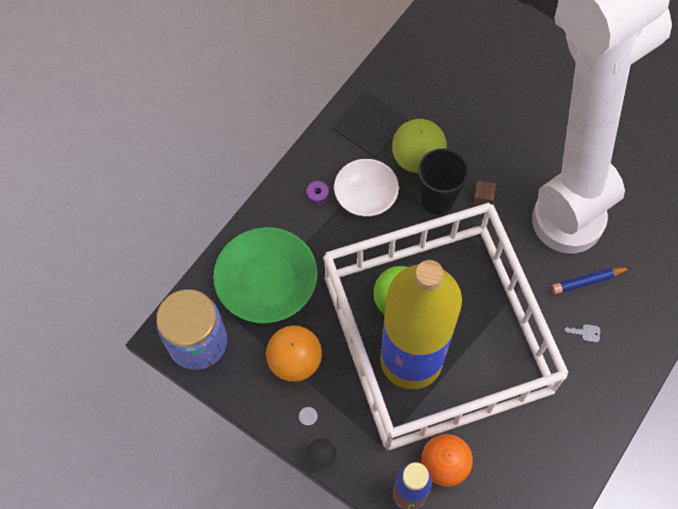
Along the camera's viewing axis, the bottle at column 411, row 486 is 1.09 metres out.
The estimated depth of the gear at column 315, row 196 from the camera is 1.38 metres.
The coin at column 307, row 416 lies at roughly 1.26 metres from the camera.
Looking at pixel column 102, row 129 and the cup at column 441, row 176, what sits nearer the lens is the cup at column 441, row 176.
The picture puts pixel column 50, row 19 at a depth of 2.55 metres.
